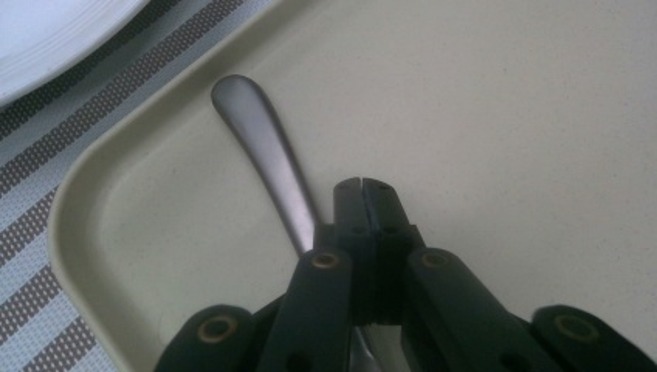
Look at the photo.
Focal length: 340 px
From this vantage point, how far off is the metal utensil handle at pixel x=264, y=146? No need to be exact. About 12 cm.
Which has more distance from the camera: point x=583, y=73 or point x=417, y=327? Point x=583, y=73.
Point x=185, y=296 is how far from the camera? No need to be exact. About 11 cm.
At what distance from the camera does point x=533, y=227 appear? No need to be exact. About 11 cm.
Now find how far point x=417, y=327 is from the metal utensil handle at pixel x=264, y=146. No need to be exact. About 8 cm.
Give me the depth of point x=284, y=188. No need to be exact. About 12 cm.
